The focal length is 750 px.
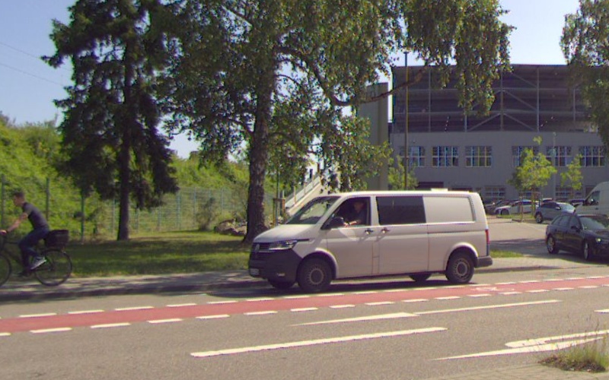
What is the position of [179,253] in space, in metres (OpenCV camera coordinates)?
(-3.21, 1.62, 20.60)

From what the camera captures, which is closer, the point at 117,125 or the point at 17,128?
the point at 117,125

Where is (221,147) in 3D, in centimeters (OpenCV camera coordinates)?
(-275, -144, 2668)

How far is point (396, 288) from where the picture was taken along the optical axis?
13.6 m

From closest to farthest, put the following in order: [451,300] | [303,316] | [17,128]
1. [303,316]
2. [451,300]
3. [17,128]

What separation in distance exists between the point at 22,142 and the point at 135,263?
2504 cm

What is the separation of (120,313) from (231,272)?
607cm

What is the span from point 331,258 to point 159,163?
42.2 ft

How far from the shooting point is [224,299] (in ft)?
41.1

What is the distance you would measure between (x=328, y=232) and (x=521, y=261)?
791 centimetres

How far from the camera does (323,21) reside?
18714mm

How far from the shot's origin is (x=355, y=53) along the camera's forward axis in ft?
57.7

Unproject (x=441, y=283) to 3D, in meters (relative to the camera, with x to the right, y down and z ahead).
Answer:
(2.68, 1.76, 14.42)

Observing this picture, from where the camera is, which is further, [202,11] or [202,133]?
[202,133]

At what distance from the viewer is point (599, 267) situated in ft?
58.4

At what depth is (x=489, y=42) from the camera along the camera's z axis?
18437mm

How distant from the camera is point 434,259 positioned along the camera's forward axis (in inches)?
613

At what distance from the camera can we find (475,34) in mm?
18884

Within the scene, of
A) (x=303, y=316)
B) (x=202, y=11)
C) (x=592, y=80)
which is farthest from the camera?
(x=592, y=80)

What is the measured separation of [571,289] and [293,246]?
5.25 metres

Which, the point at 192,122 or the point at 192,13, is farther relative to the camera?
the point at 192,122

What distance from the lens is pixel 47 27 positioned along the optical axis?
25.5 metres

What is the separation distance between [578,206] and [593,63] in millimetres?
7773
